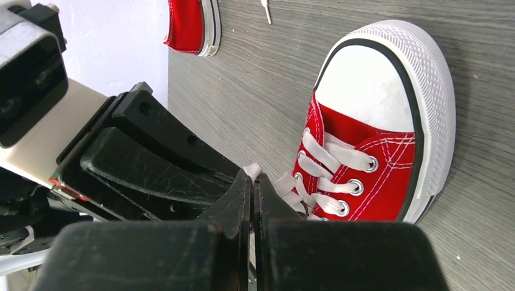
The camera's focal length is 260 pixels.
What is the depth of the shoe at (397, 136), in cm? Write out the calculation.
True size: about 8.2 cm
Opposite edges: (311, 101), (451, 158)
Size in pixels = sqrt((451 - 311)^2 + (158 - 101)^2) = 151 px
Depth = focal length * true size / size in pixels = 260 * 8.2 / 151 = 14.1 cm
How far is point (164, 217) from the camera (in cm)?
15.7
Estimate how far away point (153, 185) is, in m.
0.13
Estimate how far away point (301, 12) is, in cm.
22.9
